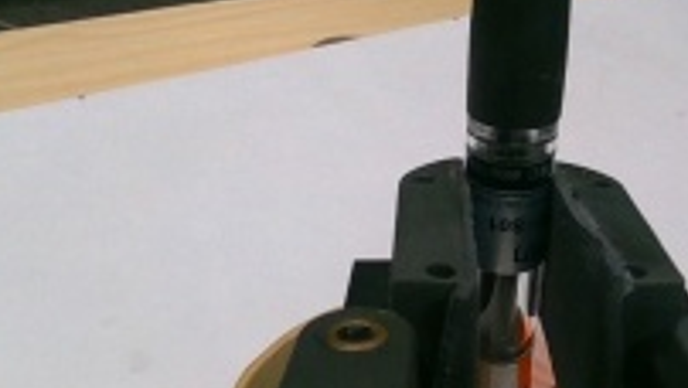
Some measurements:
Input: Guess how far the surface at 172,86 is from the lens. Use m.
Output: The camera is 0.347 metres from the surface at 172,86.
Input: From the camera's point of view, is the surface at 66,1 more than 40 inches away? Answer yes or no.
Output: yes
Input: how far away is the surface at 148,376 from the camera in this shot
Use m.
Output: Around 0.233 metres.
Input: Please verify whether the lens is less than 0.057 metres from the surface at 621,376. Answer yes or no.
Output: no
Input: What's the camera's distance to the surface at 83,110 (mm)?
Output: That's 329 millimetres.
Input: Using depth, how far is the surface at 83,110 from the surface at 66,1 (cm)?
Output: Around 138.1 centimetres, point to point.
